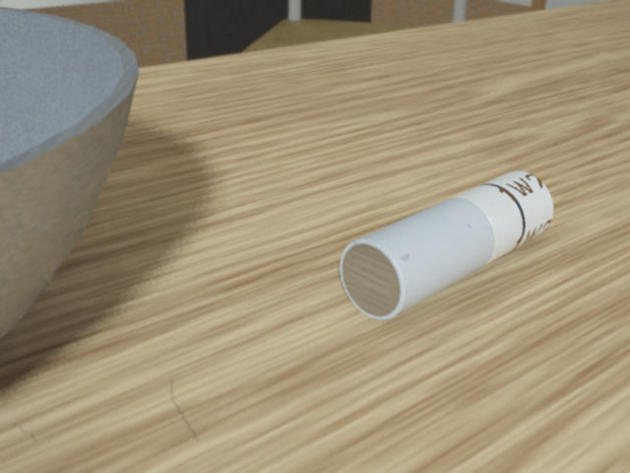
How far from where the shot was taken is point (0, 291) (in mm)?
113

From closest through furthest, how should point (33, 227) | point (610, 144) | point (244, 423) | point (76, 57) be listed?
point (33, 227) → point (244, 423) → point (76, 57) → point (610, 144)

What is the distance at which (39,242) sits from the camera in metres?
0.12

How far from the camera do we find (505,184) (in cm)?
21.6

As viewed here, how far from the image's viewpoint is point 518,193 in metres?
0.21

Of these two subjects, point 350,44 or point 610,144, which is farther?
point 350,44

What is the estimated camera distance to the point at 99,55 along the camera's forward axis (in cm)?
17.5

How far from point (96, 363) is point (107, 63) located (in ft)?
0.22

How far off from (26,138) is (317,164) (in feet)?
0.39

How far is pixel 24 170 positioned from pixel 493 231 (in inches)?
5.24

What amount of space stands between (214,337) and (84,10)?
464.8 centimetres

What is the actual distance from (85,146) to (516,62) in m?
0.38

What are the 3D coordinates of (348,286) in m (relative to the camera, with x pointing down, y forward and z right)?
(0.013, 0.192, 0.009)

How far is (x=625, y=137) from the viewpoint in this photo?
32.5 centimetres

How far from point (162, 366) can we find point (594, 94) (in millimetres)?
300

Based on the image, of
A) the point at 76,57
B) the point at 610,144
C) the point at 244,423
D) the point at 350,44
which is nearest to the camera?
the point at 244,423

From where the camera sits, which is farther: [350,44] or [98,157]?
[350,44]

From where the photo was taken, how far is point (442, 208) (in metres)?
0.20

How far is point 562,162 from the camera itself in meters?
0.30

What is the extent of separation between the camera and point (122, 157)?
0.29m

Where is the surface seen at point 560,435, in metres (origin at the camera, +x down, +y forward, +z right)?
(0.040, 0.152, 0.049)

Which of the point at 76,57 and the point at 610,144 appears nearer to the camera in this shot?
the point at 76,57

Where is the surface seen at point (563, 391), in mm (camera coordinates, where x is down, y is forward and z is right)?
(34, 165, 54)
